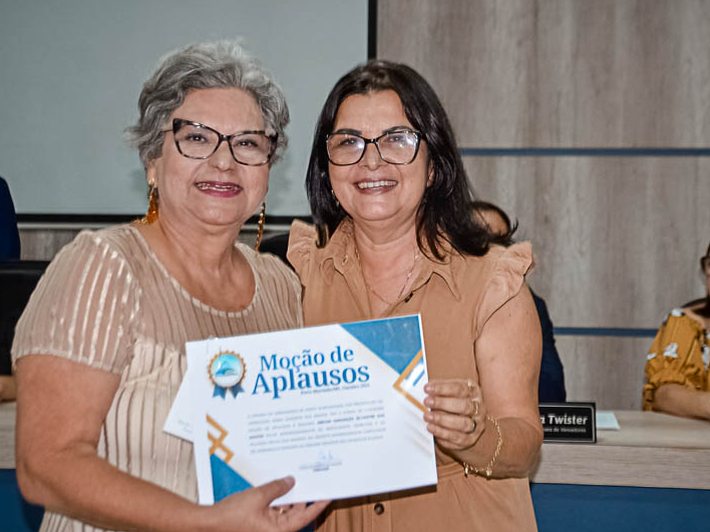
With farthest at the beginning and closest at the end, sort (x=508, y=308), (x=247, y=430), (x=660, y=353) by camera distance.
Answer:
(x=660, y=353) > (x=508, y=308) > (x=247, y=430)

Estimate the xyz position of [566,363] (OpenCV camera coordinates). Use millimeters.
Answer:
(1165, 536, 4030)

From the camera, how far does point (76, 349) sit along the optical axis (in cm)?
104

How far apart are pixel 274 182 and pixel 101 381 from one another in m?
2.96

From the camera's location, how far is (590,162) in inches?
154

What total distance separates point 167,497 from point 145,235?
0.44 m

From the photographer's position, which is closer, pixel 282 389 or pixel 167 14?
pixel 282 389

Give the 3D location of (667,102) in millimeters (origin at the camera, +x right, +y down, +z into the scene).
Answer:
(1678, -877, 3856)

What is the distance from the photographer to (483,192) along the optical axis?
4060 millimetres

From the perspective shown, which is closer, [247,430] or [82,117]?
[247,430]

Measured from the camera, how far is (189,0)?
402 cm

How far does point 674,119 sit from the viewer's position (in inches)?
152

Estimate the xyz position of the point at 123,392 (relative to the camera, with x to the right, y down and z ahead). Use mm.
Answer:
(-340, 186, 1107)

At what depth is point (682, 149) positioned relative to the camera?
3.86 meters

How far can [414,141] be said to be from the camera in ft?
4.62

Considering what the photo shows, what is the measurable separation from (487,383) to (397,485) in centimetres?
32

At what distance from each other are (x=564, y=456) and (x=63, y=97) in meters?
3.33

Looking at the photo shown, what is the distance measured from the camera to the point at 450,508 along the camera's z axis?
1.36 metres

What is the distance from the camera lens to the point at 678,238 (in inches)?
153

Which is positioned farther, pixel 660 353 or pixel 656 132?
pixel 656 132

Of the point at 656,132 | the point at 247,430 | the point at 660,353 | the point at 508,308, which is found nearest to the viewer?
the point at 247,430

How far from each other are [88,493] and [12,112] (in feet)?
11.8

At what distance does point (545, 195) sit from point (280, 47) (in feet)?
5.43
